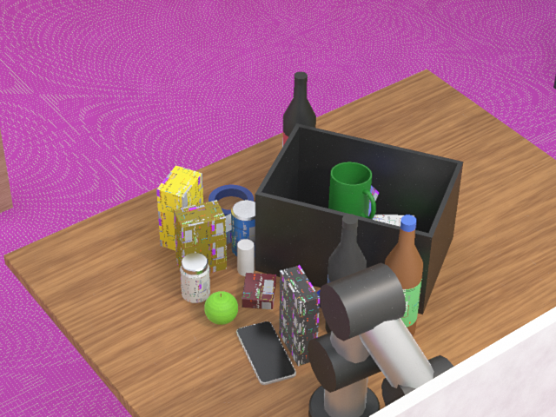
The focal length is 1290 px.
[INFO] object width the phone: 0.08 meters
[INFO] camera-to-mug distance: 2.67 meters
